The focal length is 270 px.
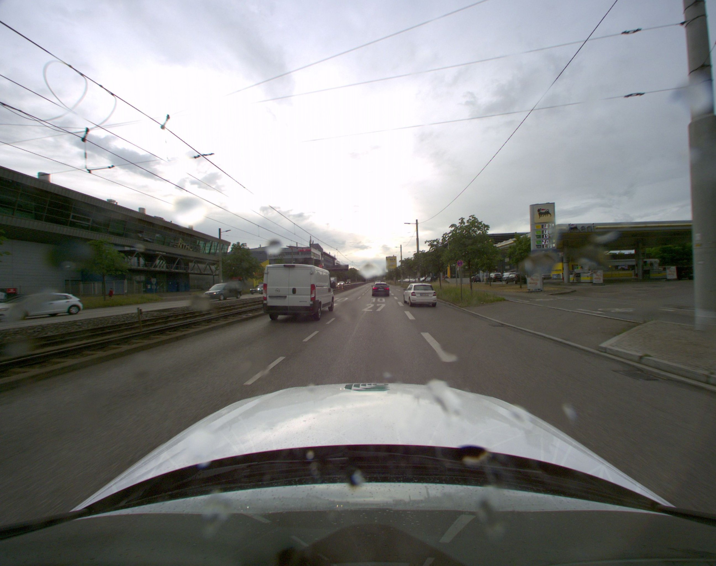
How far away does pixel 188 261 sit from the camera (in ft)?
219

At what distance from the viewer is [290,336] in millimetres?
7725

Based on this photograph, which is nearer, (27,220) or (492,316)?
(492,316)

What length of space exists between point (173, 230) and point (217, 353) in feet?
224

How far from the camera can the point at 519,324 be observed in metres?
9.35

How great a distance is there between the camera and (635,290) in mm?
18757

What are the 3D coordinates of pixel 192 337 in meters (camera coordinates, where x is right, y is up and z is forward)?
(-4.75, -1.54, 7.45)

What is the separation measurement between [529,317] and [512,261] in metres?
18.5

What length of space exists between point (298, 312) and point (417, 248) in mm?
36603

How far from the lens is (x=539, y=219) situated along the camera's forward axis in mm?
21495

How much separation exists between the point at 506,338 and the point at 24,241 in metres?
59.1

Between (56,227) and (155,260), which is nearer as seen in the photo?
(56,227)

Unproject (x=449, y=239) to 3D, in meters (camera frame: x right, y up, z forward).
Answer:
(6.03, 2.91, 18.71)

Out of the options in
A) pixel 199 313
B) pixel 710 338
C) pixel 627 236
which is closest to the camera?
pixel 710 338

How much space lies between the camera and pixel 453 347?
6438 millimetres

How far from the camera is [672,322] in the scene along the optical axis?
7228 millimetres

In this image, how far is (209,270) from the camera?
7106 cm

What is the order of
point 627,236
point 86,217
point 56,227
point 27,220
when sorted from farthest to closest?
point 86,217 > point 56,227 > point 27,220 > point 627,236

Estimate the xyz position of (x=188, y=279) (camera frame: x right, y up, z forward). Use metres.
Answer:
(-43.79, 0.44, 67.29)

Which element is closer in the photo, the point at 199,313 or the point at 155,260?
the point at 199,313

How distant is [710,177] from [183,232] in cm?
7606

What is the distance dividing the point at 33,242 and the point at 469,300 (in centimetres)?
5773

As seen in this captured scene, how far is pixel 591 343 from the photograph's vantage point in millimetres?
6453
